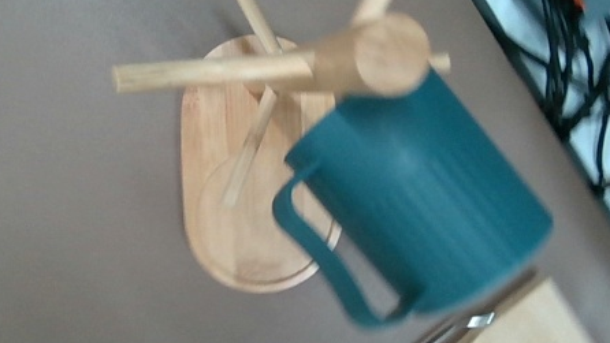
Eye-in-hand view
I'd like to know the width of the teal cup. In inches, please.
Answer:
roughly 3 inches
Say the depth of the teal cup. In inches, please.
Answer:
roughly 8 inches
